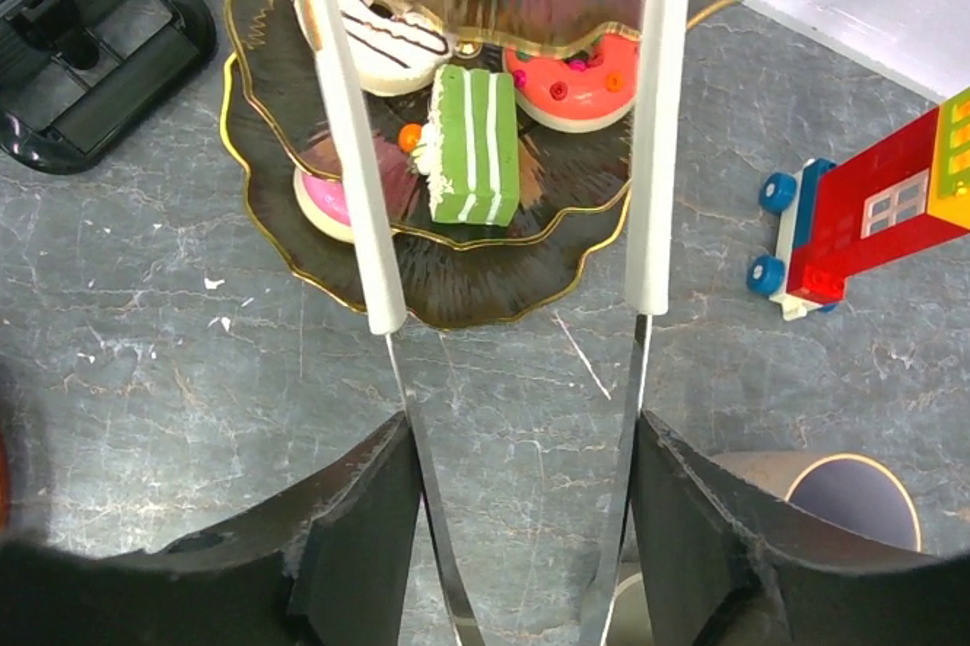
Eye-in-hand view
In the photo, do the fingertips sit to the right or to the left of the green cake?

right

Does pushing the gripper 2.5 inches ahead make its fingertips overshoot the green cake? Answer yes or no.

No

